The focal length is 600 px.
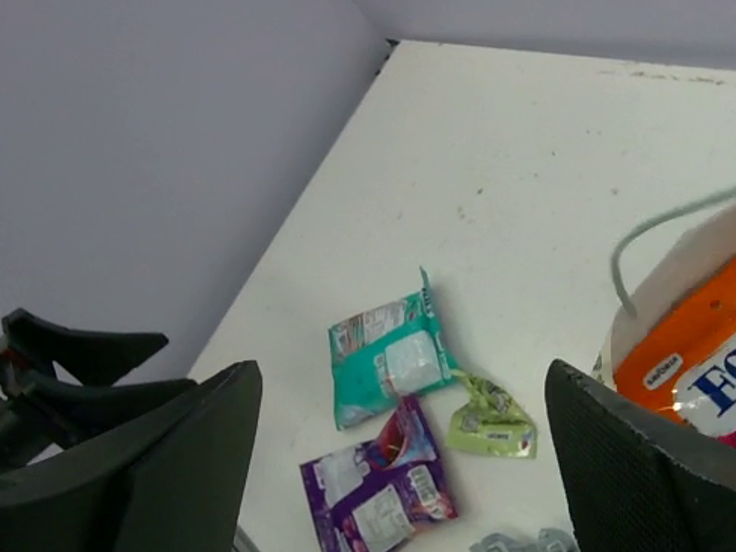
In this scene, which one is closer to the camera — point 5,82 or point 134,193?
point 5,82

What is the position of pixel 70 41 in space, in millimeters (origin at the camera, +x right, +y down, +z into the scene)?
(-351, -277, 721)

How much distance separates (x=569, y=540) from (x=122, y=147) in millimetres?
699

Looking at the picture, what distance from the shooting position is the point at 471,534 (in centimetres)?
53.9

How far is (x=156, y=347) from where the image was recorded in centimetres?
54.3

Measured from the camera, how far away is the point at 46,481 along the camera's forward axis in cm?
7.2

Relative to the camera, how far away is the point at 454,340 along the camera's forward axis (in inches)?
25.29

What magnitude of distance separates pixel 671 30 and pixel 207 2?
1.893 feet

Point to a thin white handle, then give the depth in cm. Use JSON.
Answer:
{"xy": [680, 216], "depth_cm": 54.5}

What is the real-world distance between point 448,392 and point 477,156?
0.994 feet

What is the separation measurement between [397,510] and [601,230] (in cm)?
34.3

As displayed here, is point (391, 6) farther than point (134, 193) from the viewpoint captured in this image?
Yes

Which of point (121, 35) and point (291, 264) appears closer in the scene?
point (121, 35)

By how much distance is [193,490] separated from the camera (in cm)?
10.2

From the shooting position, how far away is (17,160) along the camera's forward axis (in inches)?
28.66

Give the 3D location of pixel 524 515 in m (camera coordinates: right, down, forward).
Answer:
(0.140, 0.214, 0.518)

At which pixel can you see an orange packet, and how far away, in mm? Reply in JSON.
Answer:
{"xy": [726, 344], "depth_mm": 334}

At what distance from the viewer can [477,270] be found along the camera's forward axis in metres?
0.665

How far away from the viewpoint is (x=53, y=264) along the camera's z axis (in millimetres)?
790
